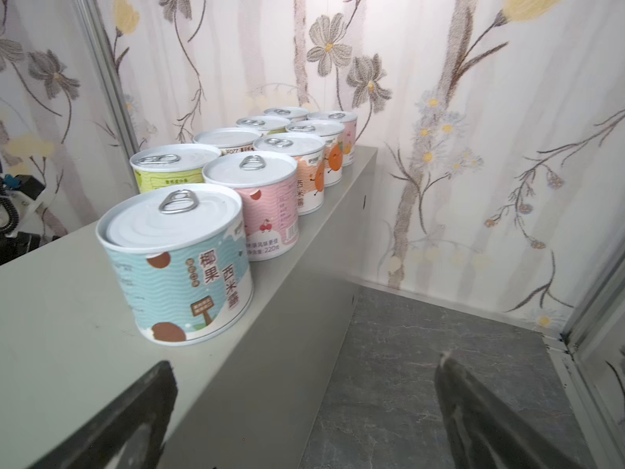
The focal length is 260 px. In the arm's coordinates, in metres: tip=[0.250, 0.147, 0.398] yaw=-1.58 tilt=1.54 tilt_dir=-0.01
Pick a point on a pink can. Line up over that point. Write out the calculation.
Pink can: pixel (265, 212)
Where the gripper would land: below the image
Error right in the image: about -0.027 m
Error up in the image: about 0.118 m
Image right, in the arm's axes = (cos(yaw), sin(yaw)) = (cos(-1.58), sin(-1.58)) = (-0.009, -1.000)
Image up, in the arm's axes = (-sin(yaw), cos(yaw)) = (1.000, -0.009)
Move = error right * image right + error up * image up = -0.027 * (-0.009, -1.000) + 0.118 * (1.000, -0.009) = (0.118, 0.026) m
New position = tip + move = (0.250, 0.147) + (0.118, 0.026) = (0.368, 0.173) m
Length of the move = sqrt(0.118^2 + 0.026^2) = 0.121 m
Already lined up (within 0.02 m)? 0.121 >= 0.02, so no
